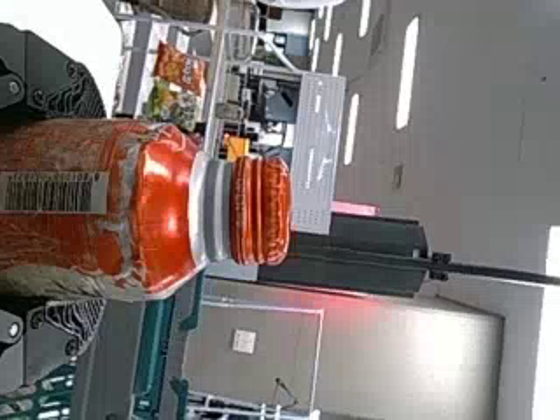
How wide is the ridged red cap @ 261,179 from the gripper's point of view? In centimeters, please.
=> 2.3 centimeters
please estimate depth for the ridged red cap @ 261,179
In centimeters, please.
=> 13.4 centimeters
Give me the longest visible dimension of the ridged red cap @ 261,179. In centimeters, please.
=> 3.7 centimeters
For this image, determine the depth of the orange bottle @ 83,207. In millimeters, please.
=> 121 millimeters
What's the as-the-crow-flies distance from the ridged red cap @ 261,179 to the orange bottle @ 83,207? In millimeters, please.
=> 60 millimeters
